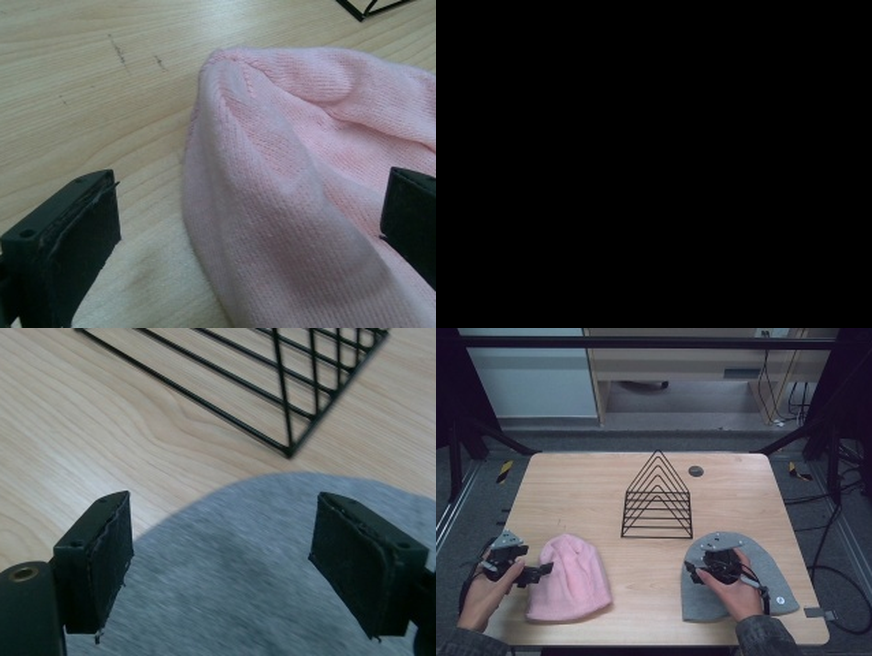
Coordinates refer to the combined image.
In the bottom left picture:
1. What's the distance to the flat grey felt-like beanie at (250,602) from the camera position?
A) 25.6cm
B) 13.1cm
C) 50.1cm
B
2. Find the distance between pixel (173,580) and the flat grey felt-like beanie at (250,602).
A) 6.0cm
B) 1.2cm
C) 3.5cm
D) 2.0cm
C
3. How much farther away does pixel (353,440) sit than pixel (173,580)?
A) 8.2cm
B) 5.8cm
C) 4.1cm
B
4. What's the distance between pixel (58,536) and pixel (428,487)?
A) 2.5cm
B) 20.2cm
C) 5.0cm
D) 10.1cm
B
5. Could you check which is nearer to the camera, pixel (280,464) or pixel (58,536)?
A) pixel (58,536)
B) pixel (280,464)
A
